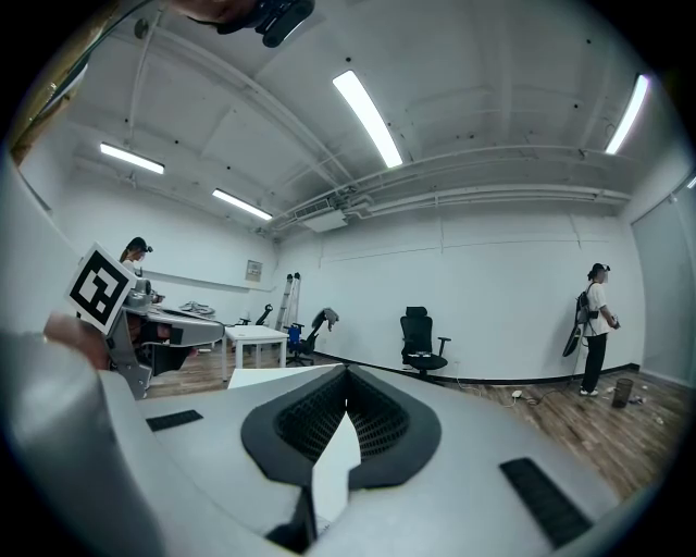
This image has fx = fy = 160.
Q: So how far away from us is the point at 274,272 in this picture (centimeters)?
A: approx. 453.2 cm
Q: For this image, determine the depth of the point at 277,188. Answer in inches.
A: approx. 114.4 in
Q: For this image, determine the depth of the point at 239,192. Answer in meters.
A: approx. 2.814 m
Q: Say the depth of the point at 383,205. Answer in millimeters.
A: approx. 2477 mm
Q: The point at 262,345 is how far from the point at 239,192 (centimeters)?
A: approx. 353.9 cm
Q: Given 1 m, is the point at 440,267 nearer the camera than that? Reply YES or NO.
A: NO
